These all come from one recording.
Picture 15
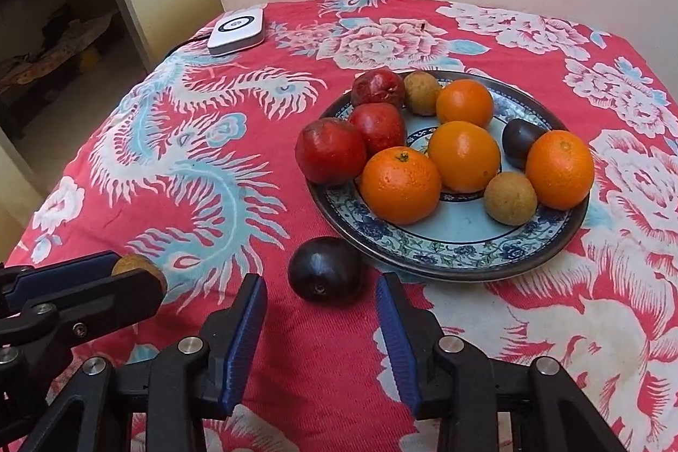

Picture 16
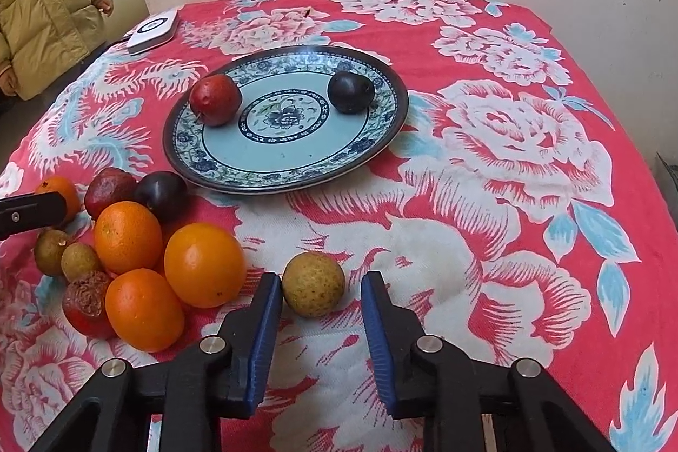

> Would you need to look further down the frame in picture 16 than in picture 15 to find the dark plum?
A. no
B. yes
A. no
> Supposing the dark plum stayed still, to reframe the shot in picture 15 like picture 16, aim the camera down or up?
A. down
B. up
A. down
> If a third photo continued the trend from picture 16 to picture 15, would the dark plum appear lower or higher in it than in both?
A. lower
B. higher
A. lower
